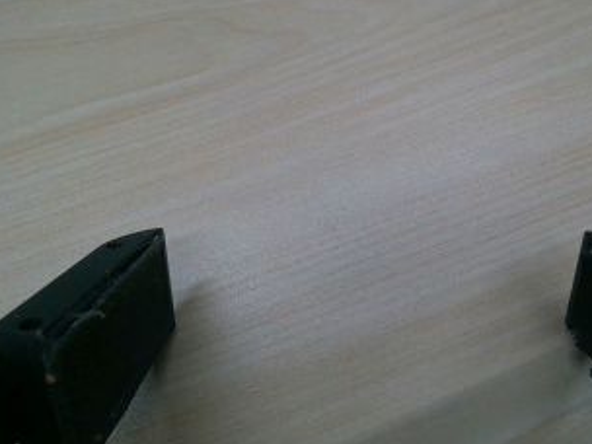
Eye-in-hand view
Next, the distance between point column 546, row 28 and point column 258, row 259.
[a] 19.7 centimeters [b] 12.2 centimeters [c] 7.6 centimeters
[b] 12.2 centimeters
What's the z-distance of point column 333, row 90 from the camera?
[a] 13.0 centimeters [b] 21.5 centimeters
[a] 13.0 centimeters
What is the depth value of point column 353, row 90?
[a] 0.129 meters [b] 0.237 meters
[a] 0.129 meters
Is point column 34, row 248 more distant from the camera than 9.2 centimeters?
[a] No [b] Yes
[b] Yes
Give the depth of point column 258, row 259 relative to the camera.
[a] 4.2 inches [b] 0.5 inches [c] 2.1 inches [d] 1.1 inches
[a] 4.2 inches
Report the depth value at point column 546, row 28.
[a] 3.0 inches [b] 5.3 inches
[b] 5.3 inches
